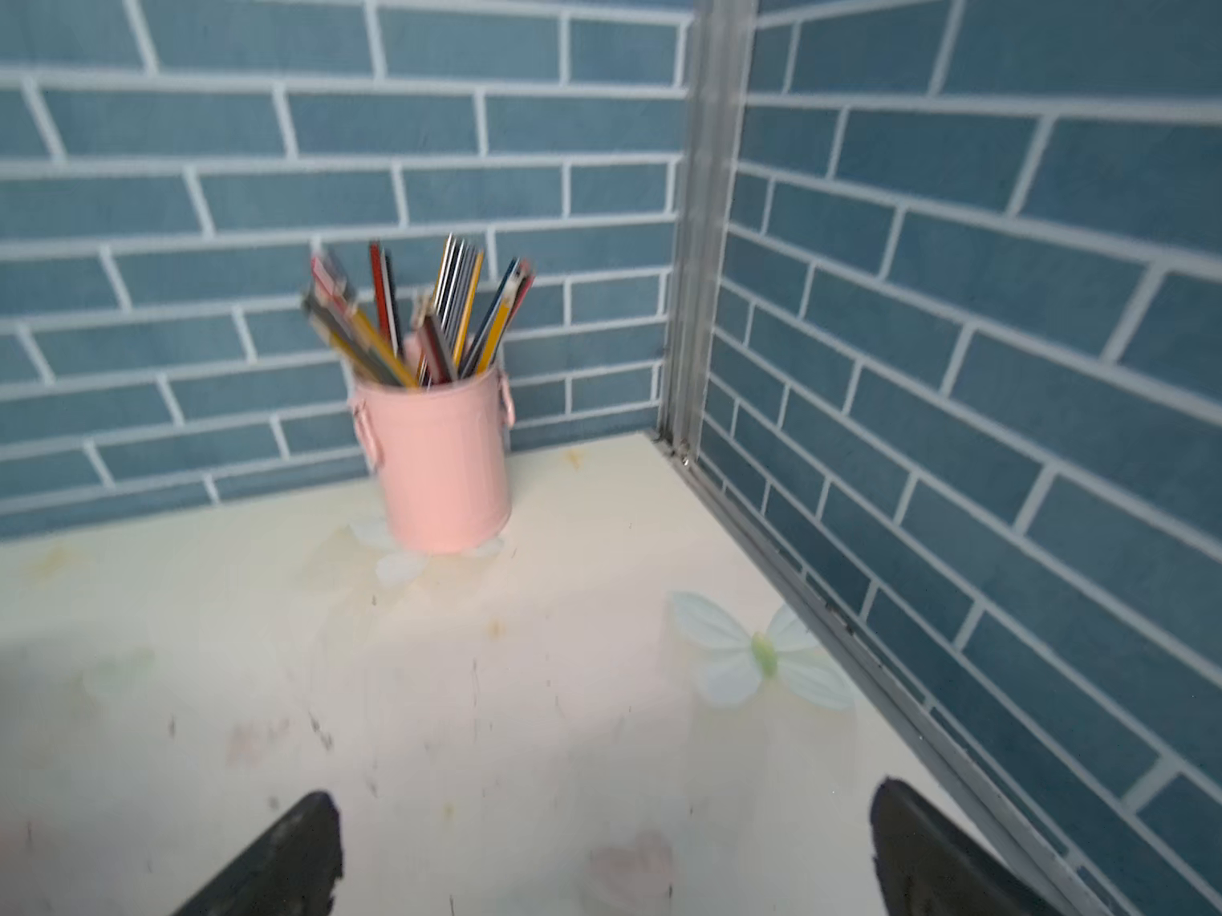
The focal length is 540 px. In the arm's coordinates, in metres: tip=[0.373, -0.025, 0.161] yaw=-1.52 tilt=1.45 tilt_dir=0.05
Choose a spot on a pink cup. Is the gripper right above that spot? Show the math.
Pink cup: at (432, 435)
Going straight down, the gripper lands: below the picture
Gap right in the picture ≈ -0.098 m
Gap up in the picture ≈ 0.258 m
Picture right, in the arm's axes = (cos(yaw), sin(yaw)) = (cos(-1.52), sin(-1.52)) = (0.051, -0.999)
Picture up, in the arm's axes = (-sin(yaw), cos(yaw)) = (0.999, 0.051)
Move = gap right × picture right + gap up × picture up = -0.098 × (0.051, -0.999) + 0.258 × (0.999, 0.051) = (0.253, 0.111) m
Target = tip + move = (0.373, -0.025) + (0.253, 0.111) = (0.626, 0.086) m
Length of the move = √(0.253² + 0.111²) = 0.276 m
Lined up (within 0.02 m)? 0.276 ≥ 0.02, so no
